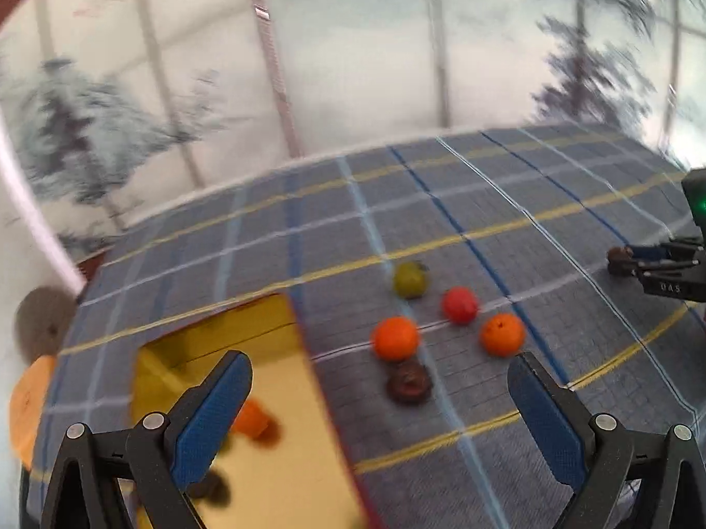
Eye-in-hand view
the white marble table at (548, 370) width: No white marble table in this image
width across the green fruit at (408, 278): 0.036 metres
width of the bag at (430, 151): No bag in this image
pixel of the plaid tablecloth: (558, 201)
